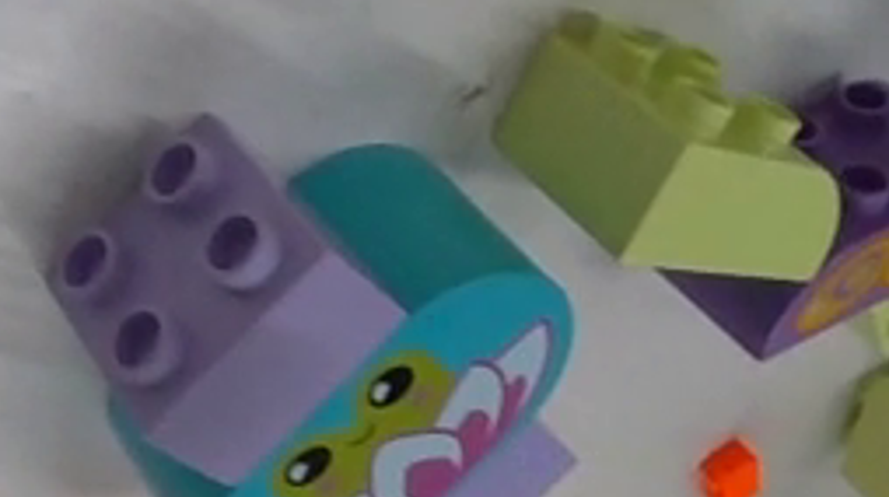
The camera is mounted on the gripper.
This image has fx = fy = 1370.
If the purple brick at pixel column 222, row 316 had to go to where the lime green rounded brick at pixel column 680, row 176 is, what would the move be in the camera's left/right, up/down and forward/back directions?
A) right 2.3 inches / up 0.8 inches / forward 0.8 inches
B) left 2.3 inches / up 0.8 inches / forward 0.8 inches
A
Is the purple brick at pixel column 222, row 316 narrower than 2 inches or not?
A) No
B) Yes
B
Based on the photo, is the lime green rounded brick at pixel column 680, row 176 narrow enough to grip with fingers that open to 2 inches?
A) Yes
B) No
A
